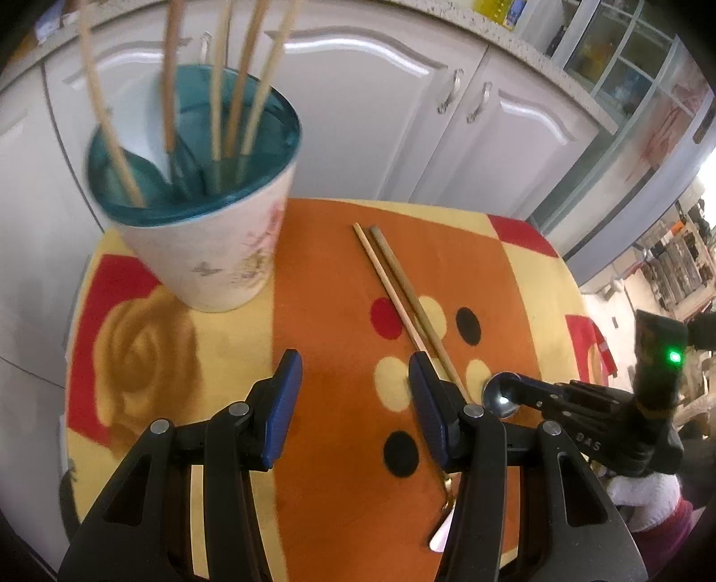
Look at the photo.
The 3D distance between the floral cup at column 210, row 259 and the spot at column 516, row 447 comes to 0.147 m.
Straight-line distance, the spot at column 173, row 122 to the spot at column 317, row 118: 0.401 m.
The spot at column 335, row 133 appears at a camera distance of 0.486 m.
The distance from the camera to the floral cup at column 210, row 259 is 0.123 m.
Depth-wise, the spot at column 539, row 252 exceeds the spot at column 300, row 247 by 0.093 m.
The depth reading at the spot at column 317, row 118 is 0.448 m.
